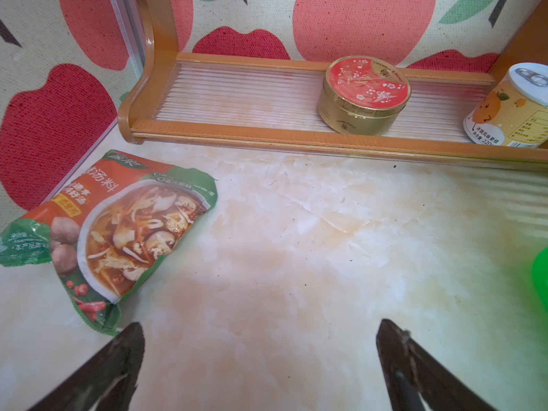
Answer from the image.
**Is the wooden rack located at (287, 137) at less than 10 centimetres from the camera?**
No

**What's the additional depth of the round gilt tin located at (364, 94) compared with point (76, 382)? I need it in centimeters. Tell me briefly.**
Approximately 20.0 centimetres.

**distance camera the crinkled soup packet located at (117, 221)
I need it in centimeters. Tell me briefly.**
About 16.4 centimetres from the camera.

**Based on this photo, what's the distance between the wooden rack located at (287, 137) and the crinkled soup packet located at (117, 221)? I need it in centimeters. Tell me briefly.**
Straight line: 16.7 centimetres.

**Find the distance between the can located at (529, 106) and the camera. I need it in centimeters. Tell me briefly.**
The depth is 24.4 centimetres.

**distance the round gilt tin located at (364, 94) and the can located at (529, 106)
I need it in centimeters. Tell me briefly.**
I get 15.3 centimetres.

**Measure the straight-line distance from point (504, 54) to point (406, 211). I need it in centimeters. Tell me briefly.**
The distance is about 30.8 centimetres.

